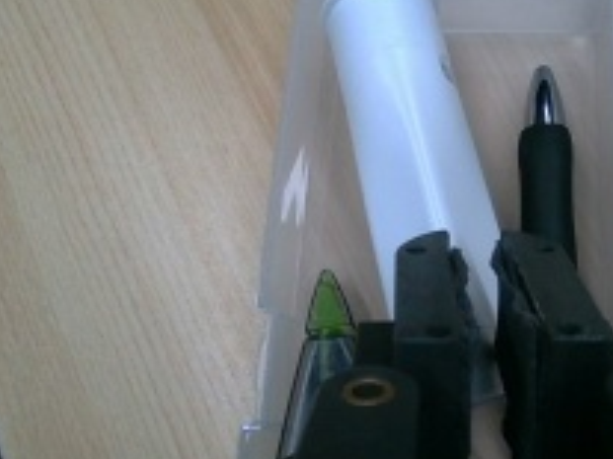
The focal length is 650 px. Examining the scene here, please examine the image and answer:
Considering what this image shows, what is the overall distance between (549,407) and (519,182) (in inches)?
2.88

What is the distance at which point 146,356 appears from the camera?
0.150 m

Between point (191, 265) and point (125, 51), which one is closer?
point (191, 265)

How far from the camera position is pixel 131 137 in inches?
6.63

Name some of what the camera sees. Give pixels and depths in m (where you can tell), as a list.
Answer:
- green-tipped pen (327, 315)
- white tube (404, 108)
- black pen (546, 176): 0.129 m

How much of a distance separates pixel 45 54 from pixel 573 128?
0.136 meters

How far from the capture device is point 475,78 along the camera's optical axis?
151 millimetres

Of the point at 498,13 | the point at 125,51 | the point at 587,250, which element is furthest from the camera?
the point at 125,51

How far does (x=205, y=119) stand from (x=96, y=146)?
28mm

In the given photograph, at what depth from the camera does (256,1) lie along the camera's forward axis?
0.565ft

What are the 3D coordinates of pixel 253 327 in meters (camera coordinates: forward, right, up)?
(0.146, -0.011, -0.022)

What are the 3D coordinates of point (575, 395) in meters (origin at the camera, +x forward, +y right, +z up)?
(0.072, 0.032, -0.020)

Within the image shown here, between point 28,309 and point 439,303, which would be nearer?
point 439,303

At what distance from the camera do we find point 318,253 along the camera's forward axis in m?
0.147

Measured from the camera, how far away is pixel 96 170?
16.8cm

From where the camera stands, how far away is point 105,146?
0.169 m

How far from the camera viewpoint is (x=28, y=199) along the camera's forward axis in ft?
0.557

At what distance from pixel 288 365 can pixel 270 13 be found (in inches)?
3.53
